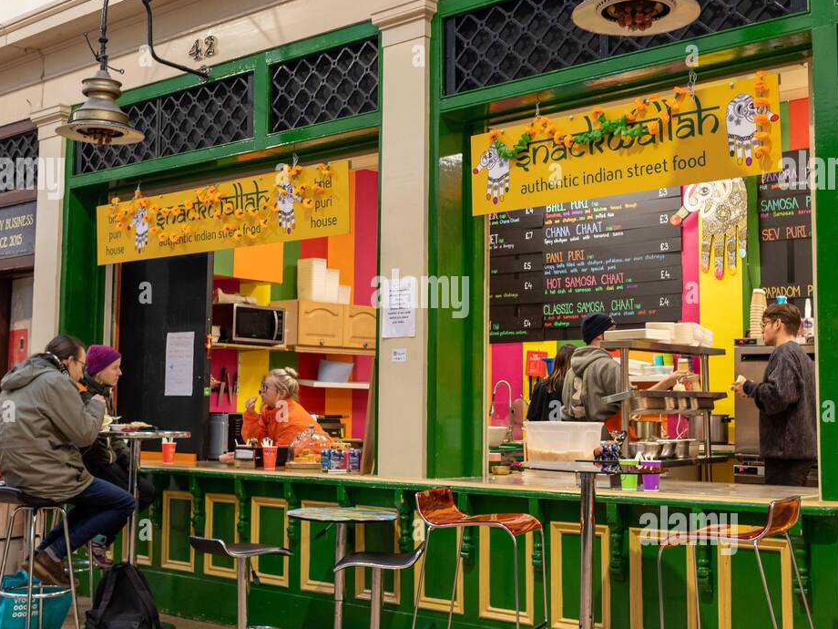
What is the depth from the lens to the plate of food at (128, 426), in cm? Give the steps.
Edge pixels: (102, 426), (155, 427)
Real span parallel to the image plane ≈ 30.0 cm
Span in pixels = √((155 - 102)² + (427 - 426)²) = 53 px
Focal length ≈ 1050 px
Depth = focal length × real span / span in pixels = 1050 × 30.0 / 53 = 594.3 cm
